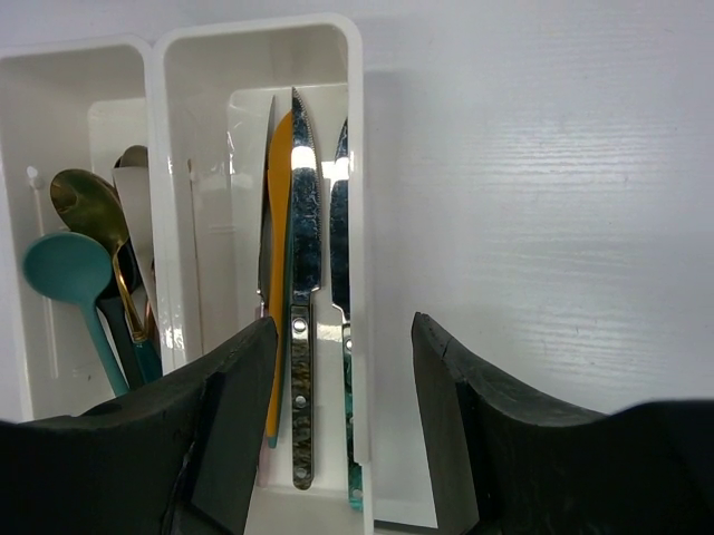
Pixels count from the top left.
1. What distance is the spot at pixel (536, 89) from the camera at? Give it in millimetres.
around 227 millimetres
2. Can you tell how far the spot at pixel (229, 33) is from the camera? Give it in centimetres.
around 19.2 centimetres
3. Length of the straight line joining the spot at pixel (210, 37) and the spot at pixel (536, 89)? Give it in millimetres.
around 162 millimetres
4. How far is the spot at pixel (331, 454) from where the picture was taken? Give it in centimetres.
around 27.0 centimetres
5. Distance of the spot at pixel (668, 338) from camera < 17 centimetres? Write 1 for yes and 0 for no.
0
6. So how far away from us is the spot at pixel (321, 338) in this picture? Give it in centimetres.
around 26.3 centimetres
